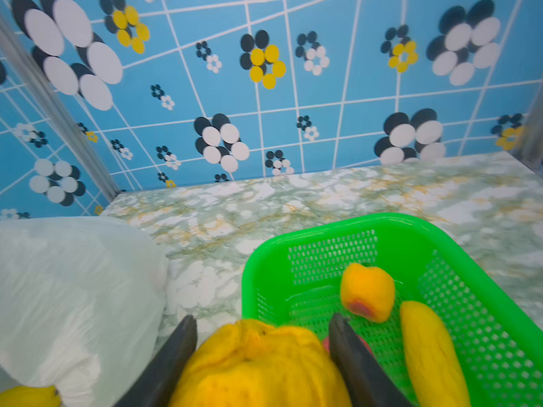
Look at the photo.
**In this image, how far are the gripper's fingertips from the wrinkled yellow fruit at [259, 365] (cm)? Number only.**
2.5

